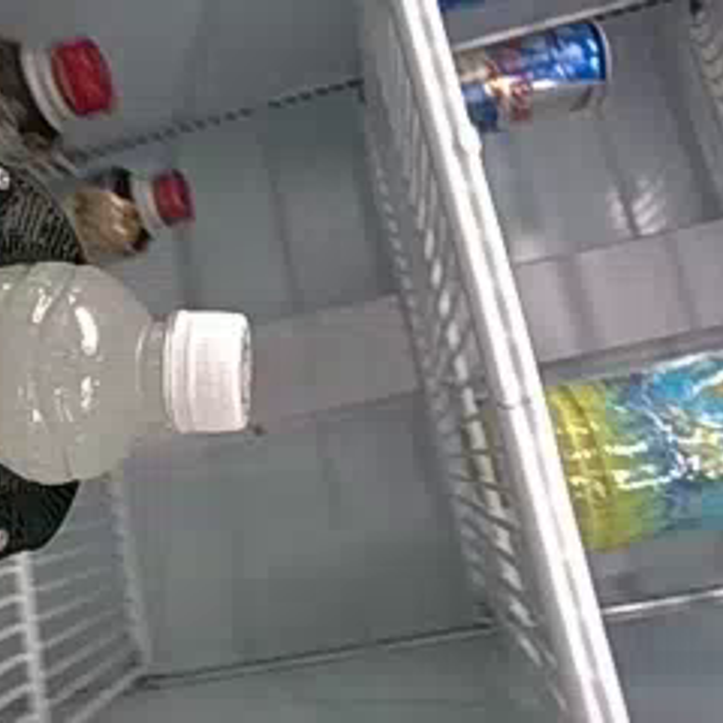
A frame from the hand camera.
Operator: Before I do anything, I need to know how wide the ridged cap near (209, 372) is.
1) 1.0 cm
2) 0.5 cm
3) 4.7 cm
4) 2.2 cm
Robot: 4
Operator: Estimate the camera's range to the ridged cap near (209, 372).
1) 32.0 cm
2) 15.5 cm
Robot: 2
